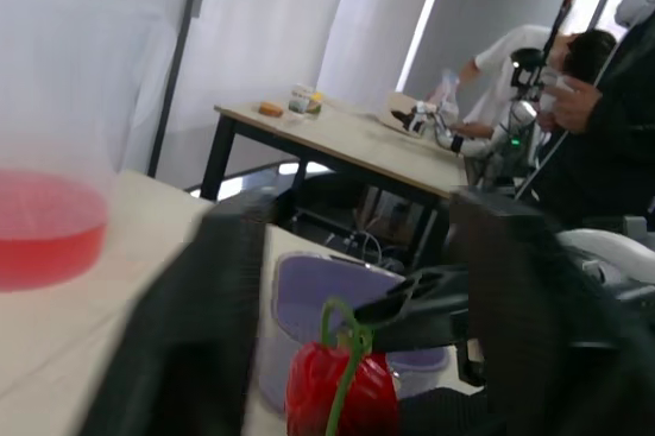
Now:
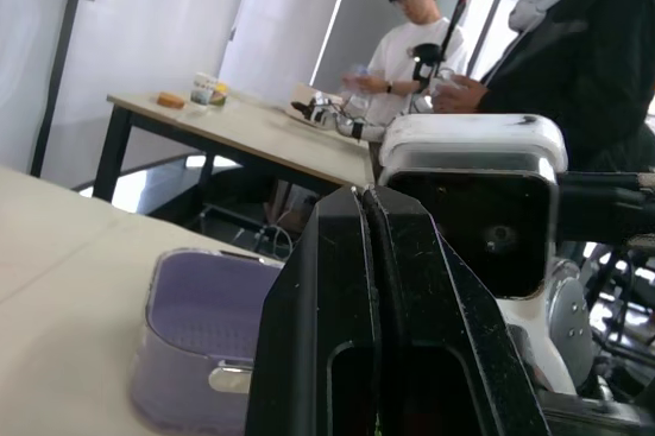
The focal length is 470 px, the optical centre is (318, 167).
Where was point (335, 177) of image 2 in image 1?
[429, 186]
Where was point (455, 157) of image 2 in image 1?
moved
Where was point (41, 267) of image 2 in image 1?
hidden
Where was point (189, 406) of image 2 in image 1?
hidden
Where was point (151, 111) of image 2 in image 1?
[254, 119]
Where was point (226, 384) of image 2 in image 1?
hidden
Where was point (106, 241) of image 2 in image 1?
hidden
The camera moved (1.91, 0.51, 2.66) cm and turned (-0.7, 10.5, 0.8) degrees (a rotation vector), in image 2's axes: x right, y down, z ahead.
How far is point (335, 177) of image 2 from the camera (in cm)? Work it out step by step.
Match in image 1: (429, 186)
Lens distortion: small
With the camera's turn undone = (429, 186) rotated by (0.7, -10.5, -0.8) degrees = (341, 179)
Parallax in x = 341 - 335 = 6 px, too small to triangulate
Depth ≈ 125.0 cm
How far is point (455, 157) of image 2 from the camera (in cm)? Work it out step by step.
Match in image 1: it moved, so can't triangulate
Depth ≈ 12.2 cm
